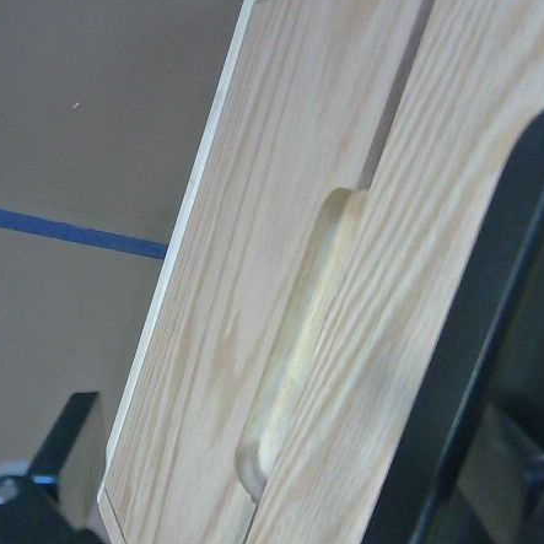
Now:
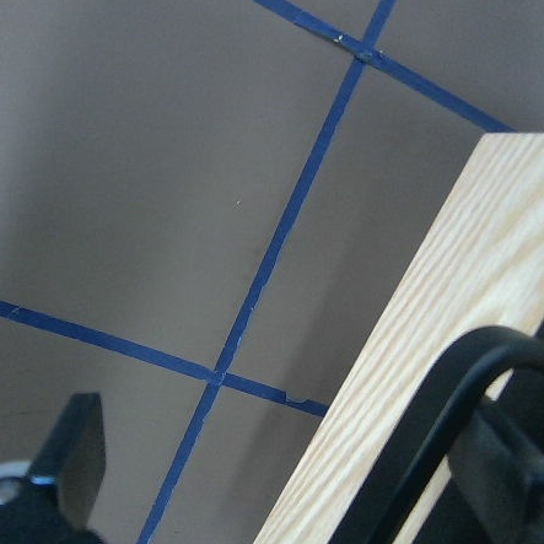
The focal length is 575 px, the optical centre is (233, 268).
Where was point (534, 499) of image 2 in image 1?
on the gripper
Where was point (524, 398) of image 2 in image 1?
moved
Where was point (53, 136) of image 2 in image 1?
out of view
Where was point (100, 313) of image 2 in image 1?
out of view
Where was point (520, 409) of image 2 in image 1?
moved
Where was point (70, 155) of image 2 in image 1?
out of view
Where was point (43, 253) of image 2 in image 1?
out of view
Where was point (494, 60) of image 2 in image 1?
out of view
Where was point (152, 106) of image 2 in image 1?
out of view
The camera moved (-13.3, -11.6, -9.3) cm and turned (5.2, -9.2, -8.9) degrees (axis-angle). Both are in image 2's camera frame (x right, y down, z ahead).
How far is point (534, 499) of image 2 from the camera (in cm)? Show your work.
Match in image 1: it moves with the camera, so can't triangulate
Depth by eye ≈ 10.6 cm
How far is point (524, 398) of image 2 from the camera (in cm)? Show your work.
Match in image 1: it moved, so can't triangulate
Depth by eye ≈ 15.7 cm
